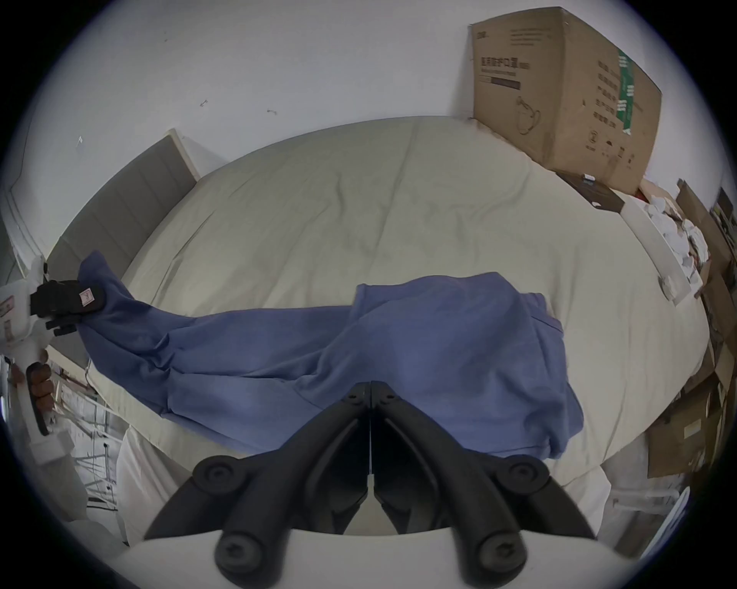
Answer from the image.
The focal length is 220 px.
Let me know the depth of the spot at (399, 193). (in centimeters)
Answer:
Estimated at 34.7 cm.
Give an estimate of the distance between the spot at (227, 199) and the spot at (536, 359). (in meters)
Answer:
They're about 0.728 m apart.
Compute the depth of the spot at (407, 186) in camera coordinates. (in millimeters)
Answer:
It's about 356 mm away.
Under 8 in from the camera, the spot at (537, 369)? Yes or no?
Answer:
yes
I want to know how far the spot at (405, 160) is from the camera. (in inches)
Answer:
Estimated at 16.8 in.
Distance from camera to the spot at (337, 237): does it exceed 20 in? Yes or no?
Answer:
no
